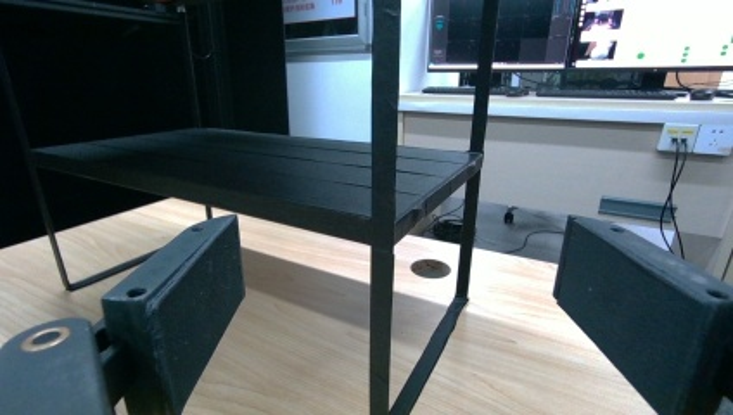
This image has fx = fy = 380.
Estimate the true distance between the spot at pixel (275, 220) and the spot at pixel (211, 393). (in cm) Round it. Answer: It's about 9 centimeters.
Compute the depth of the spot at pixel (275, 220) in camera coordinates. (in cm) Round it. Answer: About 13 centimeters from the camera.
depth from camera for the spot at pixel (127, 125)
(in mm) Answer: 552 millimeters.
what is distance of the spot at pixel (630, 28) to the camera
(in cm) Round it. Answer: Estimated at 64 centimeters.
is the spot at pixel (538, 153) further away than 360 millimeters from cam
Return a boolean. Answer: True
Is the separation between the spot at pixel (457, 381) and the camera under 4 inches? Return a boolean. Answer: False
